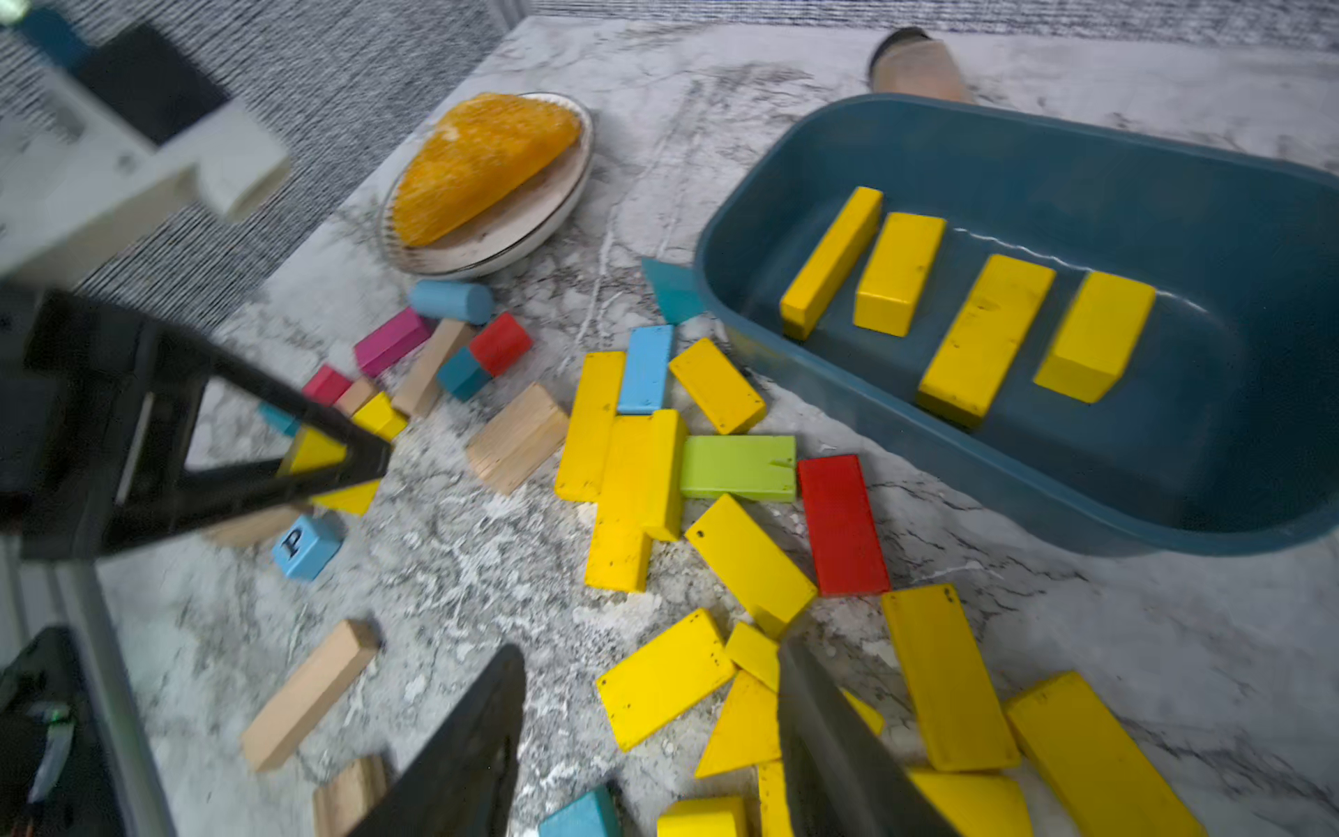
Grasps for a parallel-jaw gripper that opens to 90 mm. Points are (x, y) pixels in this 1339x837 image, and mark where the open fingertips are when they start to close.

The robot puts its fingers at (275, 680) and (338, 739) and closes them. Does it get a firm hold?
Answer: Yes

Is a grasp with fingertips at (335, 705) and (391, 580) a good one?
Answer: No

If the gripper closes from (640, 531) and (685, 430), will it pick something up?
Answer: No

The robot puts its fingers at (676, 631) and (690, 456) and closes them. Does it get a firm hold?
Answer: No

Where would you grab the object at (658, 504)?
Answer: [[630, 472], [699, 477]]

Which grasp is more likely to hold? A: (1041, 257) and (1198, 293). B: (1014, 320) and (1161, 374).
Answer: B

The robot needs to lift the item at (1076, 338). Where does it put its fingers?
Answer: [[1024, 331], [1144, 368]]

